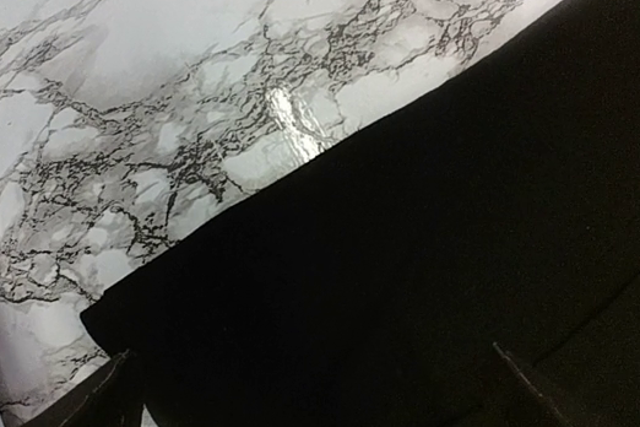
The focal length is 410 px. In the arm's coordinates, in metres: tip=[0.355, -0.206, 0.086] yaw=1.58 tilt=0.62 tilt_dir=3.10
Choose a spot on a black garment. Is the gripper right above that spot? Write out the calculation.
Black garment: pixel (513, 212)
Going straight down, the gripper lands at: (308, 325)
Error right in the picture ~ 0.095 m
Error up in the picture ~ 0.045 m
Picture right, in the arm's axes = (cos(yaw), sin(yaw)) = (cos(1.58), sin(1.58)) = (-0.009, 1.000)
Picture up, in the arm's axes = (-sin(yaw), cos(yaw)) = (-1.000, -0.009)
Move = error right * picture right + error up * picture up = 0.095 * (-0.009, 1.000) + 0.045 * (-1.000, -0.009) = (-0.046, 0.095) m
Target = tip + move = (0.355, -0.206) + (-0.046, 0.095) = (0.309, -0.111) m
Distance to move = sqrt((-0.046)**2 + 0.095**2) = 0.106 m
Lined up (within 0.02 m)? 0.106 >= 0.02, so no
